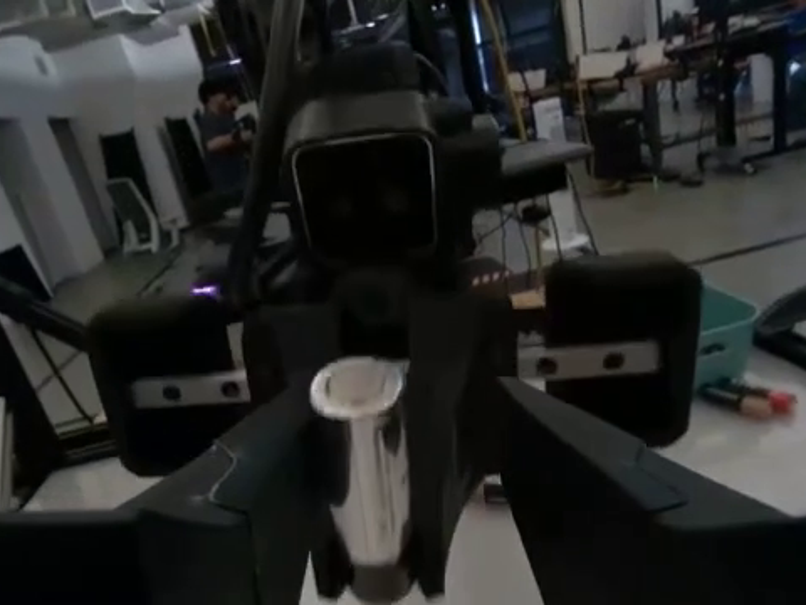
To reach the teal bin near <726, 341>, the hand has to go right.
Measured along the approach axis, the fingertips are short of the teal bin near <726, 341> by 12 in.
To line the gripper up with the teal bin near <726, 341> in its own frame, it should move 11 in right and 5 in down.
